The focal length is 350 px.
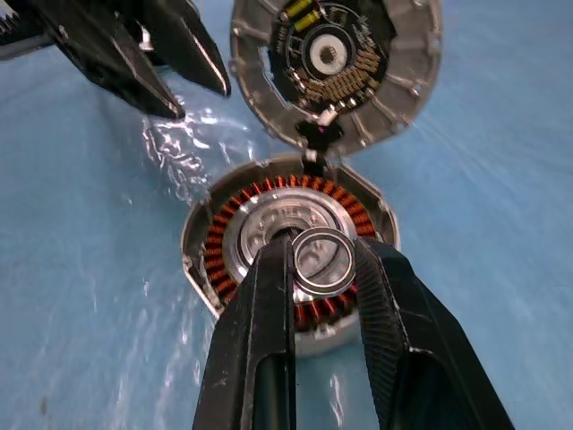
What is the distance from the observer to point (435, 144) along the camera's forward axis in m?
0.20

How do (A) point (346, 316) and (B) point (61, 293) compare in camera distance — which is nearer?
(A) point (346, 316)

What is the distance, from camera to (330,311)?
126 millimetres

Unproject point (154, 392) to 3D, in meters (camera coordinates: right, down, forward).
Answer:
(-0.049, 0.069, 0.135)

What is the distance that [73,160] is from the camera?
0.21 m

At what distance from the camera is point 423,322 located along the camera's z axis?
6.5 centimetres

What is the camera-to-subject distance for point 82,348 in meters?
0.15

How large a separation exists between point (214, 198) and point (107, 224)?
0.215ft

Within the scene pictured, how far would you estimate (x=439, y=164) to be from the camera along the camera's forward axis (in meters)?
0.19

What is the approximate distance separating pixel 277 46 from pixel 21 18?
99 millimetres

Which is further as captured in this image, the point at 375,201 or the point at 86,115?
the point at 86,115

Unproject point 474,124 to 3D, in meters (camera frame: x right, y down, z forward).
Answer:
(0.114, -0.053, 0.209)

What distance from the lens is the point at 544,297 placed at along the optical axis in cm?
14.7

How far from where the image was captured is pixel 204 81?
0.458ft

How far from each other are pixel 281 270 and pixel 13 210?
0.628 feet

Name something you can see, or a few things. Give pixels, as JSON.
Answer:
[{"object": "small silvery ring", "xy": [321, 262]}]

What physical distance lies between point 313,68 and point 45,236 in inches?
6.32

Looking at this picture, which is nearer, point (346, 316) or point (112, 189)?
point (346, 316)
